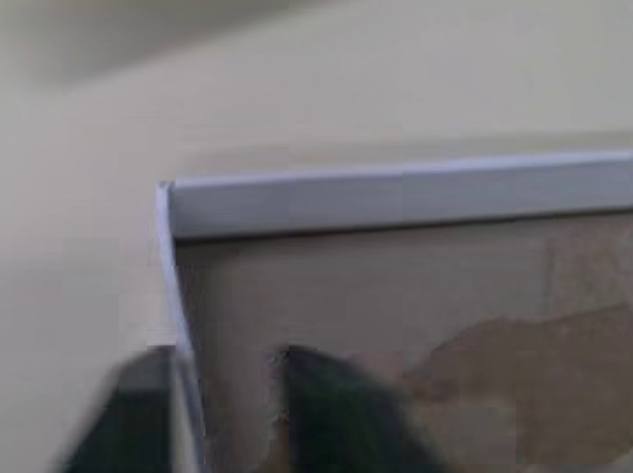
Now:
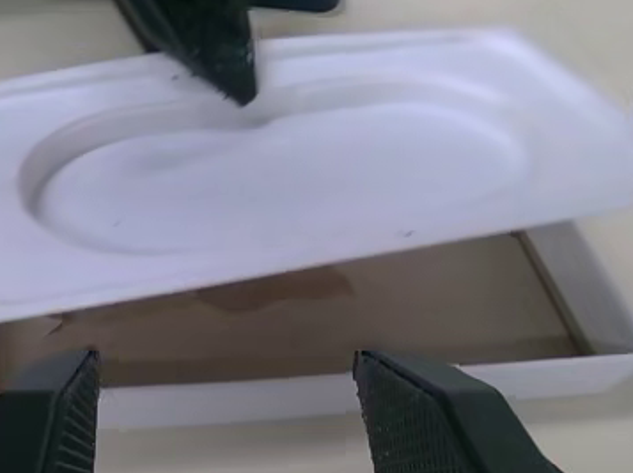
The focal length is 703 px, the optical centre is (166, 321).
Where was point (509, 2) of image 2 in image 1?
out of view
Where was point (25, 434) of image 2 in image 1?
on the gripper
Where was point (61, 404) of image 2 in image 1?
on the gripper
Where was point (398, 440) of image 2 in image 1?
on the gripper
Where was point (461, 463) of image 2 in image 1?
on the gripper
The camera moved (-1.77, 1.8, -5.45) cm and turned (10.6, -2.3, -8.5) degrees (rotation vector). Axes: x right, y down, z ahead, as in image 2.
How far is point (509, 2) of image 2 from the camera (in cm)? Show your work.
In image 1: out of view, so can't triangulate
Estimated depth ~ 32.1 cm
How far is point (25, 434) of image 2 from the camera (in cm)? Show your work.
In image 1: it moves with the camera, so can't triangulate
Estimated depth ~ 7.1 cm
